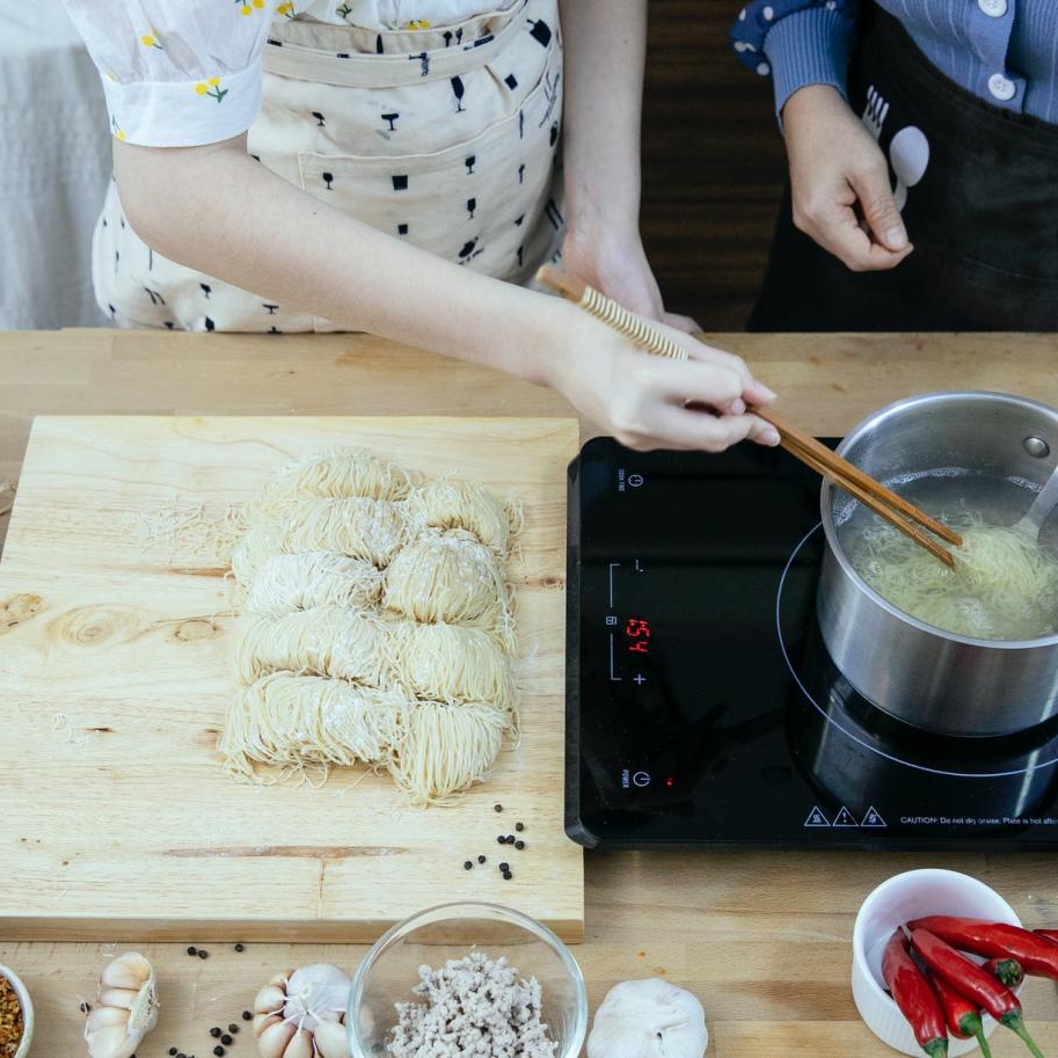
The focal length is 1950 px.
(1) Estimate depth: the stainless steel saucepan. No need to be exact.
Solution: 95 centimetres
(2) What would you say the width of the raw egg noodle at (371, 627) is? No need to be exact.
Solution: 13 centimetres
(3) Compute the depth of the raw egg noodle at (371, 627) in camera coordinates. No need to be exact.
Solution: 94 centimetres
